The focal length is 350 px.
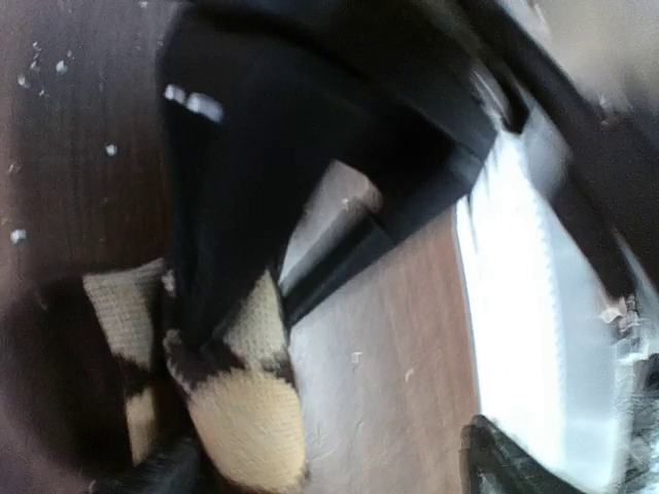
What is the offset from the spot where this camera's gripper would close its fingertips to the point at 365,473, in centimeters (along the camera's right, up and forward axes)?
(1.1, -4.5, 4.3)

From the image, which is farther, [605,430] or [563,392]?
[605,430]

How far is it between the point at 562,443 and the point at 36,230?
440mm

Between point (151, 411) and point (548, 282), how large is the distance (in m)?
0.303

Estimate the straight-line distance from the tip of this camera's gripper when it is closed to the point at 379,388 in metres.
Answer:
0.057

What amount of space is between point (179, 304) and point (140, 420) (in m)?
0.043

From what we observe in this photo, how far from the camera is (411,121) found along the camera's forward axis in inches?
2.06

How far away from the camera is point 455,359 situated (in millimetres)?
181

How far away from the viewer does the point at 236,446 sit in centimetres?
7.6

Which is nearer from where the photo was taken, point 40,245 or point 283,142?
point 283,142

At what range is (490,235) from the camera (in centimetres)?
21.5

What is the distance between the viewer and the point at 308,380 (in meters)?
0.127

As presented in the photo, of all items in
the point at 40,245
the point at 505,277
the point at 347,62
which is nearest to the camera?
the point at 347,62

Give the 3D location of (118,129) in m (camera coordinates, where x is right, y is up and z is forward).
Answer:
(-0.074, 0.043, 0.095)

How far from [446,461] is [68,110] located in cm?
24.1

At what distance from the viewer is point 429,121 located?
5.4cm

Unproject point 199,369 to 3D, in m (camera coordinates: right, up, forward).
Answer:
(-0.035, -0.029, 0.080)

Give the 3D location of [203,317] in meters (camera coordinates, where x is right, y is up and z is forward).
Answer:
(-0.031, -0.014, 0.075)

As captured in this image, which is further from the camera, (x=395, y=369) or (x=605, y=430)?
(x=605, y=430)

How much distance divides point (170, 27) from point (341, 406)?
170 mm

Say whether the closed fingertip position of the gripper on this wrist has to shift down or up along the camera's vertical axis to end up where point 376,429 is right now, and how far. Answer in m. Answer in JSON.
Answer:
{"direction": "down", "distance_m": 0.025}

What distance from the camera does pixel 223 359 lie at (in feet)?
0.264

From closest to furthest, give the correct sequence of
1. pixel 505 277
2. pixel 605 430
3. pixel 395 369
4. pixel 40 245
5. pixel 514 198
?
pixel 40 245 → pixel 395 369 → pixel 505 277 → pixel 514 198 → pixel 605 430

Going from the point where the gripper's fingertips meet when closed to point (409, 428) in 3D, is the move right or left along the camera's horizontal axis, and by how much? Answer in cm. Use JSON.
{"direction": "right", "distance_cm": 3.4}

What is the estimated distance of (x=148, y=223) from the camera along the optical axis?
10.0 centimetres

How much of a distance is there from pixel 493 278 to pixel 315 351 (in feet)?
0.458

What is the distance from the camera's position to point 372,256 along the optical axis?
0.083 metres
